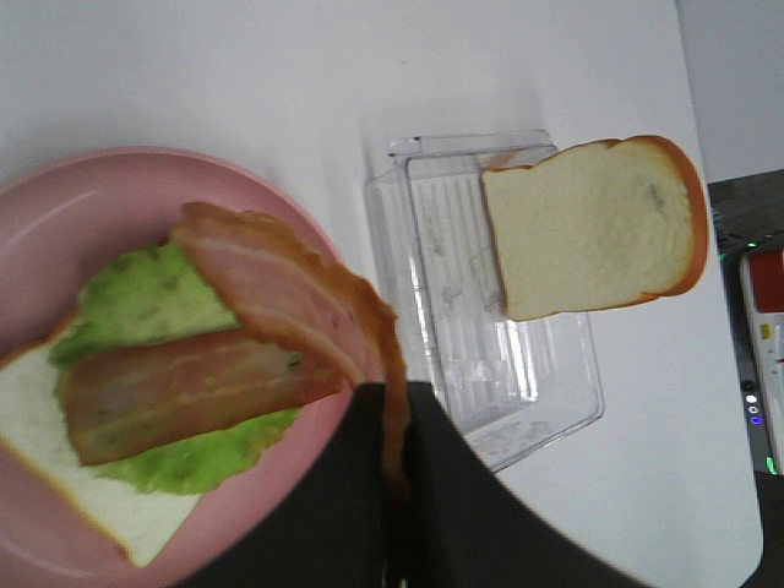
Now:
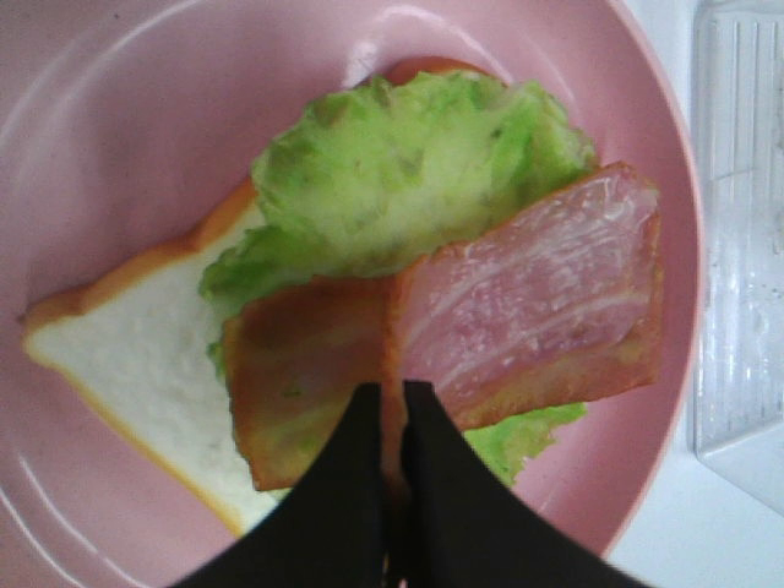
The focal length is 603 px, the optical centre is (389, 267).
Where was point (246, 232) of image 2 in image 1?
[74, 327]
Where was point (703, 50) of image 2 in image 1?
[373, 206]
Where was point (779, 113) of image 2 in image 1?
[434, 236]
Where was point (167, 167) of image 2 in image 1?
[30, 299]
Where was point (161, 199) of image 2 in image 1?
[27, 317]
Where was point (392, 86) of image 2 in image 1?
[157, 247]
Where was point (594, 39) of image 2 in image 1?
[279, 211]
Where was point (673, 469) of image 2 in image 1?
hidden
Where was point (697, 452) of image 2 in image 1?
hidden
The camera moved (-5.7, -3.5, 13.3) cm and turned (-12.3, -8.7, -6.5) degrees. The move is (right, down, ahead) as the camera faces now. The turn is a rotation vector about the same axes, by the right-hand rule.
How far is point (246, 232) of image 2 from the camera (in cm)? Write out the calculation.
In image 1: (74, 327)
Lens distortion: small
Corrected for the turn = (74, 327) rotated by (12.3, 8.7, 6.5) degrees = (184, 168)
Shift in y = 168 − 232 = -64 px
Pixels from centre = 168 − 267 = -99 px
Depth = (focal length × move down − pixels from centre × move ahead) ÷ shift = (603 × (-3.5) − (-99) × 13.3) ÷ (-64) = (-2110.5 − (-1316.7)) ÷ (-64) = -793.8 ÷ (-64) = 12.4 cm
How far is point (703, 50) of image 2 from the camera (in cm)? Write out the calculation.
In image 1: (373, 206)
Lens distortion: small
Corrected for the turn = (373, 206) rotated by (12.3, 8.7, 6.5) degrees = (482, 73)
Shift in x = 482 − 703 = -221 px
Pixels from centre = 482 − 389 = 93 px
Depth = (focal length × move right − pixels from centre × move ahead) ÷ shift = (603 × (-5.7) − 93 × 13.3) ÷ (-221) = (-3437.1 − 1236.9) ÷ (-221) = -4674 ÷ (-221) = 21.1 cm
